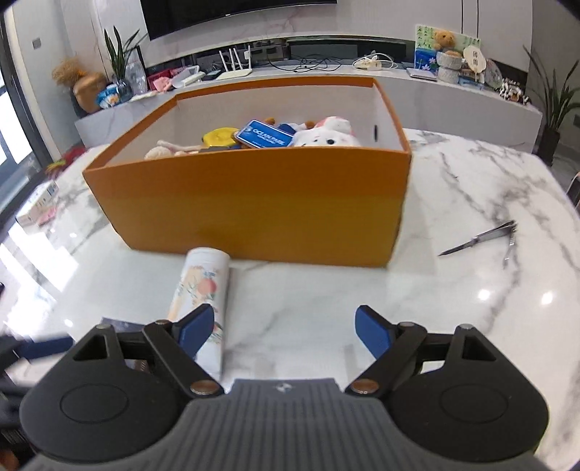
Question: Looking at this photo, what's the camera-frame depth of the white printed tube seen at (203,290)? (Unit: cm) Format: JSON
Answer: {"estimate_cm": 19.1}

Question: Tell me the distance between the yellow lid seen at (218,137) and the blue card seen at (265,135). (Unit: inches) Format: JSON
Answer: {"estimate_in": 2.6}

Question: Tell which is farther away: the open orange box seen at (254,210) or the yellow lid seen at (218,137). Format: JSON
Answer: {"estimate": "yellow lid"}

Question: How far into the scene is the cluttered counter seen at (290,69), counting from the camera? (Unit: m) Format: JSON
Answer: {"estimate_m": 1.185}

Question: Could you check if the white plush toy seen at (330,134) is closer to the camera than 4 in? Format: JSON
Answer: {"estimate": false}

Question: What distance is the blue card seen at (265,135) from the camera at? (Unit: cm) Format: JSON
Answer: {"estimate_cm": 25.1}

